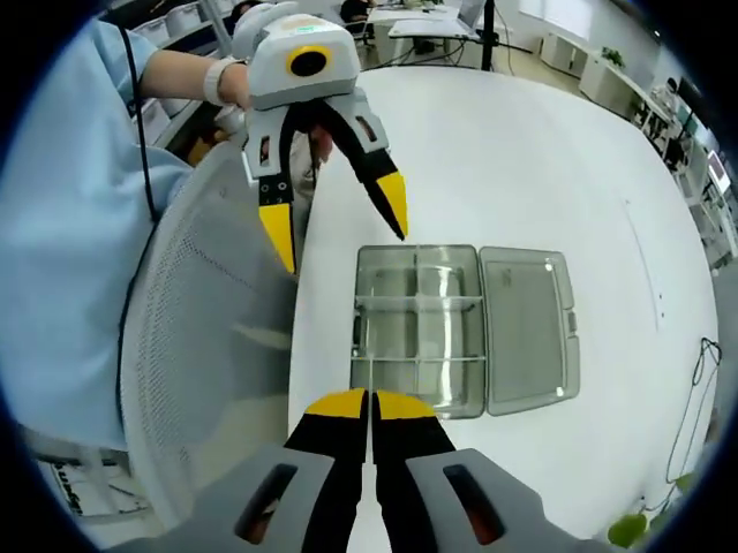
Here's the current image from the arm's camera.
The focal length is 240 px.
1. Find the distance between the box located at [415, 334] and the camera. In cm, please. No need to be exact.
24
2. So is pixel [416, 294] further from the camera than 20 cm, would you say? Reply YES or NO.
YES.
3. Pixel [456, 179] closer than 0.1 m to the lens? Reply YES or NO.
NO.
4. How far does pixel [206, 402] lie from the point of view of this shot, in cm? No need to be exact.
20
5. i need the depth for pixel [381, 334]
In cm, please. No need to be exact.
25
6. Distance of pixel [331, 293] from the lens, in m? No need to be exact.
0.27
